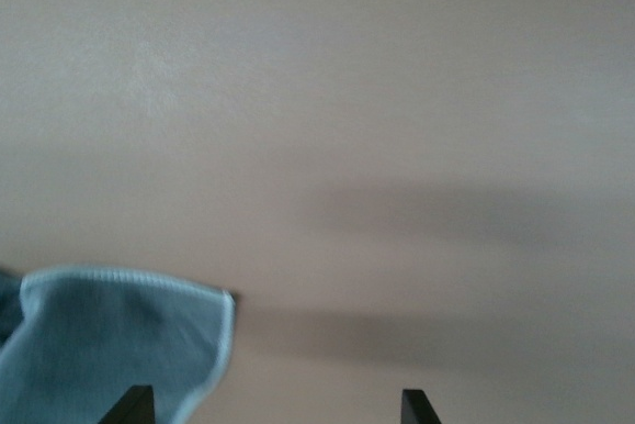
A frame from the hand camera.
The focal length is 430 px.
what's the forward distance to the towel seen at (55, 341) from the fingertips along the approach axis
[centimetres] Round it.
9 centimetres.

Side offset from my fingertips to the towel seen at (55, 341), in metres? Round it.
Left: 0.14 metres.

